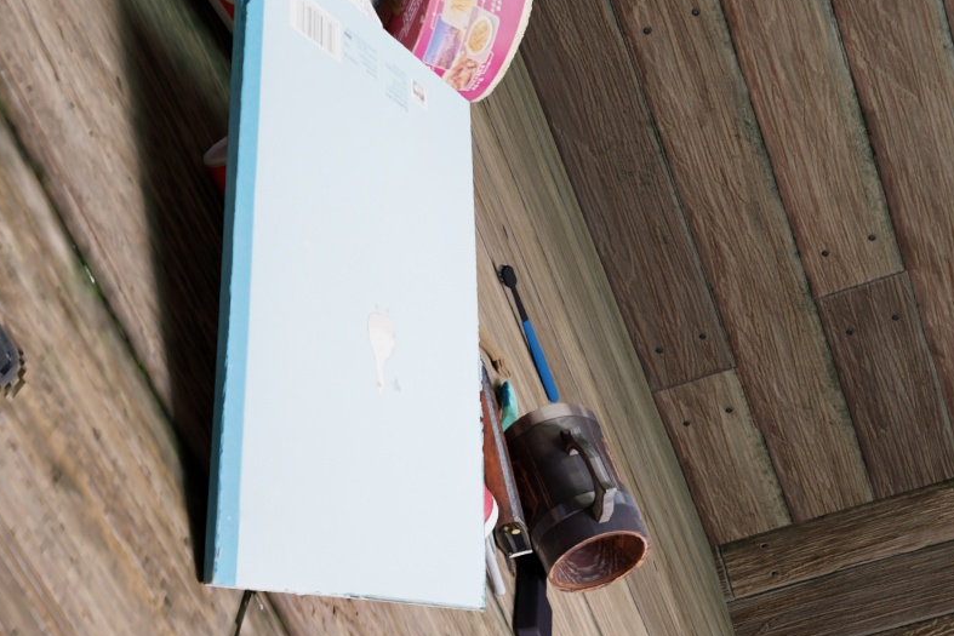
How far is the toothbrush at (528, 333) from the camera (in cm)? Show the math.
Opposite edges: (502, 264), (558, 402)
Real size parallel to the image plane ~ 15.7 cm
Size in pixels = sqrt((558 - 502)**2 + (402 - 264)**2) = 149 px
Focal length ~ 1110 px
Depth = focal length * real size / size in pixels = 1110 * 15.7 / 149 = 117.0 cm
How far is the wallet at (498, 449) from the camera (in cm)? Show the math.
Opposite edges: (482, 364), (523, 555)
Real size parallel to the image plane ~ 13.3 cm
Size in pixels = sqrt((523 - 482)**2 + (555 - 364)**2) = 195 px
Depth = focal length * real size / size in pixels = 1110 * 13.3 / 195 = 75.7 cm
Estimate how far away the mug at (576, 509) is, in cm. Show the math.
Opposite edges: (534, 410), (610, 583)
Real size parallel to the image plane ~ 13.3 cm
Size in pixels = sqrt((610 - 534)**2 + (583 - 410)**2) = 189 px
Depth = focal length * real size / size in pixels = 1110 * 13.3 / 189 = 78.1 cm
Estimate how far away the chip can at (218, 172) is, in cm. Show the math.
Opposite edges: (209, 146), (495, 525)
Real size parallel to the image plane ~ 21.5 cm
Size in pixels = sqrt((495 - 209)**2 + (525 - 146)**2) = 475 px
Depth = focal length * real size / size in pixels = 1110 * 21.5 / 475 = 50.2 cm
